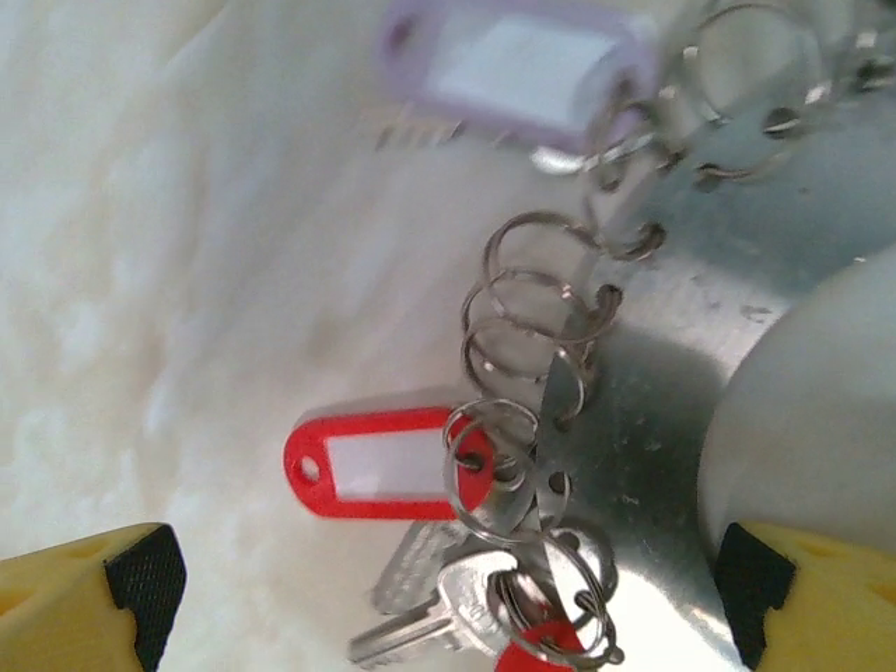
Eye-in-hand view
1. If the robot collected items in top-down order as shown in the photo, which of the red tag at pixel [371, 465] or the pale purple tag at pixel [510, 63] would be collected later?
the red tag
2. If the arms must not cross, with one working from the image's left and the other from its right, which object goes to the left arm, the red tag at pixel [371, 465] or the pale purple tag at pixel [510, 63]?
the red tag
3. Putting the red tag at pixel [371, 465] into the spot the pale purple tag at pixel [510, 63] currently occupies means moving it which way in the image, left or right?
right
